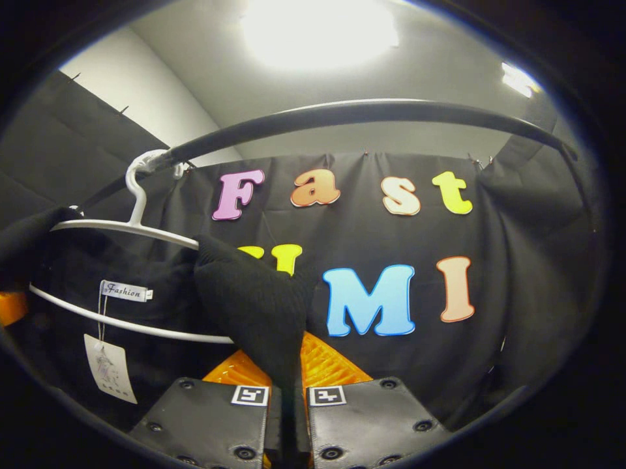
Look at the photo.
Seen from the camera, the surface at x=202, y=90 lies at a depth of 1.519 metres.
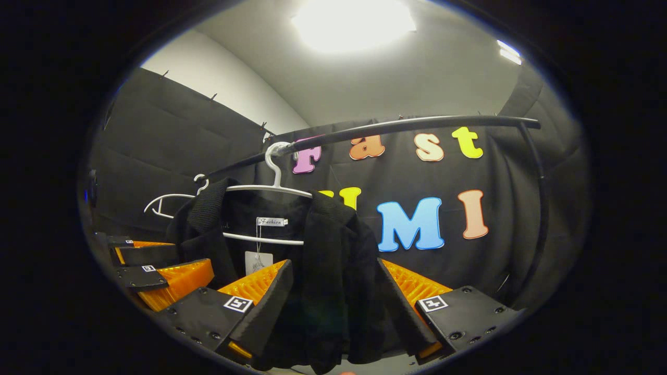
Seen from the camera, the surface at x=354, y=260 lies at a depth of 0.273 metres.
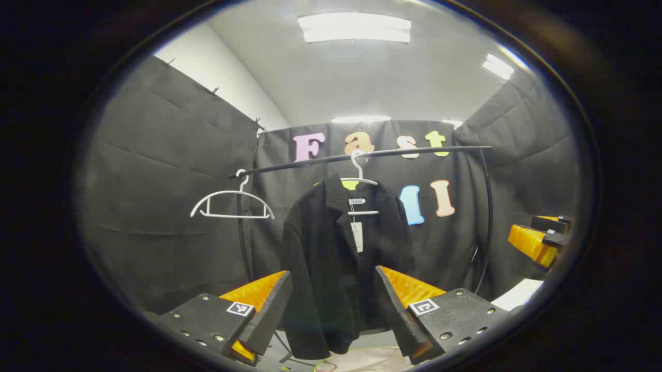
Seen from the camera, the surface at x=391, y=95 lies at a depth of 2.178 metres.
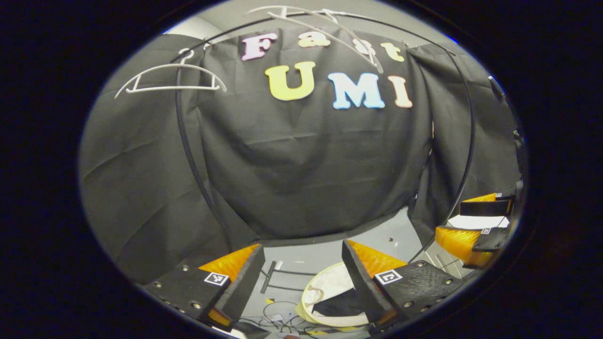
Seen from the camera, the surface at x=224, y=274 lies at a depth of 0.069 metres.
